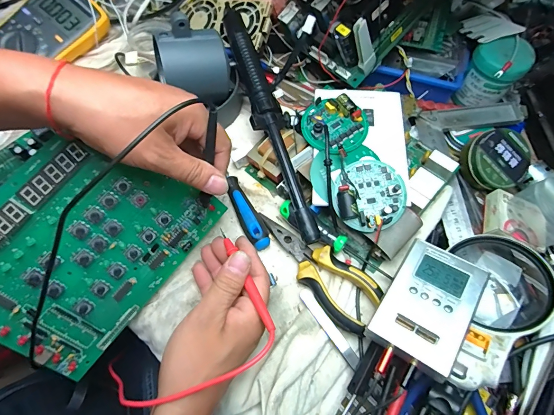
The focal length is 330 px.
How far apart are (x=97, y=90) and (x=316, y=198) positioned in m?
0.213

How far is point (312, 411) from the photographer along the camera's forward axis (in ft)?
0.983

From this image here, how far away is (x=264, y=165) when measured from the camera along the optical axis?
0.375 m

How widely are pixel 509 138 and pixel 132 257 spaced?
0.415 meters

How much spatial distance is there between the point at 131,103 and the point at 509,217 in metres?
0.376

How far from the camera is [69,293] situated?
305mm

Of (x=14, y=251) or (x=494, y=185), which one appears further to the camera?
(x=494, y=185)

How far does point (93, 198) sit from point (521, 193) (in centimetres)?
43.0

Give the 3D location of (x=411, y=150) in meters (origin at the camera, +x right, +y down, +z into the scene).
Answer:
(0.156, -0.066, 0.386)

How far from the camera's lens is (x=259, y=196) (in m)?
0.385

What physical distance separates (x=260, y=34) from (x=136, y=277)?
32.0 centimetres

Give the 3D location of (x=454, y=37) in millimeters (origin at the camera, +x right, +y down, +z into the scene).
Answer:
(219, -211, 413)

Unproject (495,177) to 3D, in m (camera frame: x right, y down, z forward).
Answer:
(0.239, -0.032, 0.364)

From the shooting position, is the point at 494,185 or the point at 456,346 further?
the point at 494,185

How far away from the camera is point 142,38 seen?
1.522ft

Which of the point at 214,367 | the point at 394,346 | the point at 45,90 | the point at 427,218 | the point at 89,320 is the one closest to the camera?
the point at 45,90

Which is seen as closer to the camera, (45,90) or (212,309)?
(45,90)

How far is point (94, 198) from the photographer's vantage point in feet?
0.995

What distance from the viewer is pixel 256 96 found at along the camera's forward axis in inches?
14.46

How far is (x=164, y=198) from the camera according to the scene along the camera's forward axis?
329 mm

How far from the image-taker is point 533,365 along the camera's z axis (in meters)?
0.282

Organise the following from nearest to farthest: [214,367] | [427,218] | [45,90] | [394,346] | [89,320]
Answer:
[45,90]
[214,367]
[394,346]
[89,320]
[427,218]

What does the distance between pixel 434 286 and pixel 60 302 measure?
0.334 metres
